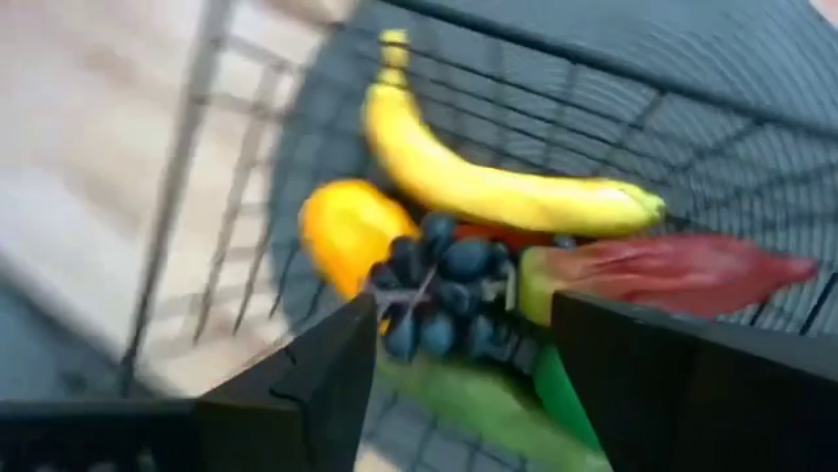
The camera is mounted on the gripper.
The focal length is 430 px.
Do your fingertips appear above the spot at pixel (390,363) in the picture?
Yes.
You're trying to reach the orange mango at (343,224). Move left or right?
The lateral correction needed for the orange mango at (343,224) is to the left.
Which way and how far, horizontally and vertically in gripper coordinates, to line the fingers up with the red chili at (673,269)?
The in-plane displacement from the gripper axis to the red chili at (673,269) amounts to 9.8 centimetres right and 2.3 centimetres down.
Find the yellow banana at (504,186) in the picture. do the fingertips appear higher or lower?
The fingertips are lower in the picture.
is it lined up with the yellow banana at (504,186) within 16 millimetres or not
no
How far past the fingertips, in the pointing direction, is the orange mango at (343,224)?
Along the gripper's pointing direction, the orange mango at (343,224) lies ahead of the fingertips by 10.7 centimetres.
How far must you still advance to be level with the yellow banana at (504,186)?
Moving straight along its axis, the tool tip reaches the level of the yellow banana at (504,186) after 11.5 centimetres.
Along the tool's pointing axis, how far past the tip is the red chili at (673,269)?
To be level with the red chili at (673,269), the gripper must still advance 7.3 centimetres.
